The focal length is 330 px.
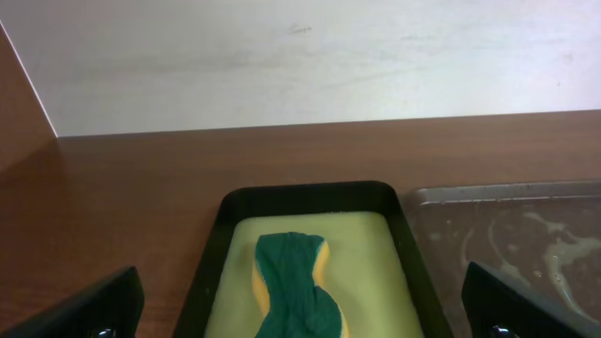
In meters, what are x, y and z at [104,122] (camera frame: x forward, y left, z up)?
(0.664, 0.399, 0.094)

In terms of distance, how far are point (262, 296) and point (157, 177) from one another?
31.3 centimetres

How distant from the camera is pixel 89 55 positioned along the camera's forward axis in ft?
1.951

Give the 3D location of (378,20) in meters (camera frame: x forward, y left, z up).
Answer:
(0.532, -0.129, 0.245)

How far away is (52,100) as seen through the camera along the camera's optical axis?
0.647 meters

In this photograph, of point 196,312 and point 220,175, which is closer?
point 196,312

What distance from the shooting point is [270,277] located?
0.275m

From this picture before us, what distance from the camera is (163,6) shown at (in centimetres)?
54.4

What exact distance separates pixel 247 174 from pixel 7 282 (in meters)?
0.291

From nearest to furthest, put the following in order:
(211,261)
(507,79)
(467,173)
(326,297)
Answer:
(326,297) < (211,261) < (467,173) < (507,79)

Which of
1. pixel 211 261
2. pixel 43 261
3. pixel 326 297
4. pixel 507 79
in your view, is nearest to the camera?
pixel 326 297

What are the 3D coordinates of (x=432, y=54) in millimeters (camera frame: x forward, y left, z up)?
(553, -228, 197)

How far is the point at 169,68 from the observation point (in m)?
0.597

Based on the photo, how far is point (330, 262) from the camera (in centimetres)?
32.0

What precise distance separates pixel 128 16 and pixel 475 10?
1.892 ft

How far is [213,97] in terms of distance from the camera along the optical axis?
621 millimetres

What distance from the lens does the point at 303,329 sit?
0.751 feet

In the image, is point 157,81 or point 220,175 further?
point 157,81

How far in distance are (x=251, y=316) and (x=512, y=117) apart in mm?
572

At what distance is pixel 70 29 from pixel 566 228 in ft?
2.588

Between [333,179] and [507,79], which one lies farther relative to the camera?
[507,79]

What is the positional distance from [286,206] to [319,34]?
32.3cm

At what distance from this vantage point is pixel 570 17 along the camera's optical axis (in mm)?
508
